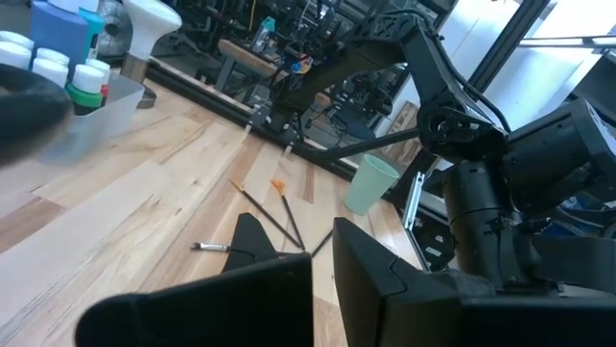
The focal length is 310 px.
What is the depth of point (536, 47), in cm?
331.1
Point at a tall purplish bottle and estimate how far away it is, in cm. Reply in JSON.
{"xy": [59, 27], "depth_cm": 34.1}
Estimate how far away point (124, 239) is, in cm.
30.7
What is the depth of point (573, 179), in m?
0.22
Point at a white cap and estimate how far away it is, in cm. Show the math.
Position in the image: (89, 77)
Opposite edges: (85, 92), (91, 67)
Apparent span = √((91 − 85)² + (92 − 67)²) = 26 px
Actual span ≈ 2.8 cm
Distance = focal length × actual span ÷ apparent span = 310 × 2.8 ÷ 26 = 33.4 cm
